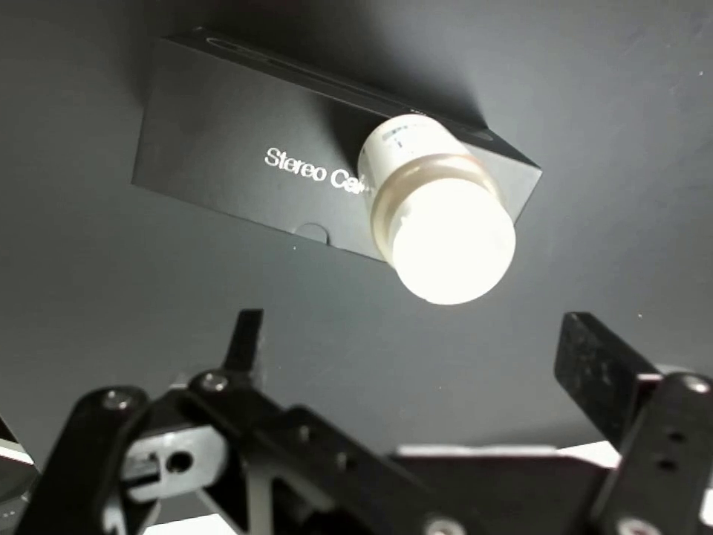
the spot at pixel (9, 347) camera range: 0.438 meters
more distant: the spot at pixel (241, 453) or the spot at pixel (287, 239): The spot at pixel (287, 239)
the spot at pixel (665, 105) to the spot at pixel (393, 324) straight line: 0.242 meters
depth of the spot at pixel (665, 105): 0.379 meters
